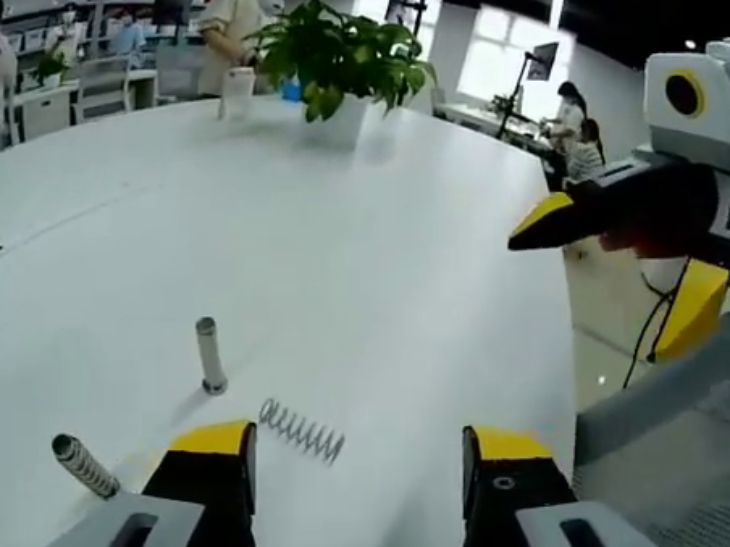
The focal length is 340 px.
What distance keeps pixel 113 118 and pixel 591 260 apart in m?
3.463

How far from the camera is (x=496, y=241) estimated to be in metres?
0.483

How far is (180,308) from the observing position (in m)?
0.245

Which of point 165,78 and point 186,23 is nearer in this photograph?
point 165,78

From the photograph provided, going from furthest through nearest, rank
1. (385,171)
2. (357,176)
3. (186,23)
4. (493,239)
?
(186,23), (385,171), (357,176), (493,239)

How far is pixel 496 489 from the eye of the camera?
0.228 feet

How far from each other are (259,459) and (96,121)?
102.7cm

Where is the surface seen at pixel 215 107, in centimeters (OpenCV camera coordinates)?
(-48.2, -53.6, 93.3)

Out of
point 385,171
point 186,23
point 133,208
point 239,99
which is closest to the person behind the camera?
point 133,208

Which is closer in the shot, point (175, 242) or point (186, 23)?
point (175, 242)

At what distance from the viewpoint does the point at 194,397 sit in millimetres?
187

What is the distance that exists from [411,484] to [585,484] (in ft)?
0.526

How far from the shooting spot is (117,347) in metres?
0.196

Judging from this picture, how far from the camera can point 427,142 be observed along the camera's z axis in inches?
39.11

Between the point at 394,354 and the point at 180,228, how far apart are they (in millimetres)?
265

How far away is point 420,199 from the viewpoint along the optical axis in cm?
55.3

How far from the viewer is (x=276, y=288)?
0.294 metres

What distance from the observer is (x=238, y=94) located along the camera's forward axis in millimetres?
740

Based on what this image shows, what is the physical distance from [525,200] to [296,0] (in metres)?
6.961

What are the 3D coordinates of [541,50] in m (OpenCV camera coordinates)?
(1.422, -1.791, 2.041)

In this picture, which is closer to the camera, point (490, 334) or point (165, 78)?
point (490, 334)

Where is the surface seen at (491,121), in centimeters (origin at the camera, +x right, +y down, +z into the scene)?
(121.0, -144.9, 287.3)

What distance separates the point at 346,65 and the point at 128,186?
445 mm
